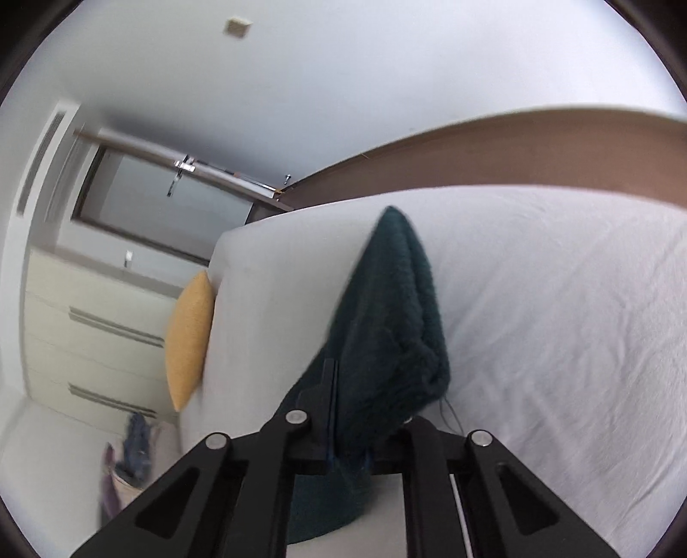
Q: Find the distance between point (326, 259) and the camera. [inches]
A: Roughly 9.6 in.
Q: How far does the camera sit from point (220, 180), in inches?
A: Roughly 82.9 in.
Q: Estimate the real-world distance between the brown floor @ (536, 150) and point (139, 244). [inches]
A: Roughly 130.4 in.
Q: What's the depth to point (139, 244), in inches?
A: Roughly 87.2 in.
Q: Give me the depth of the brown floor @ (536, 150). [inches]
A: Roughly 25.1 in.
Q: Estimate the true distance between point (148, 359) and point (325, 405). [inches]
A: Roughly 105.4 in.
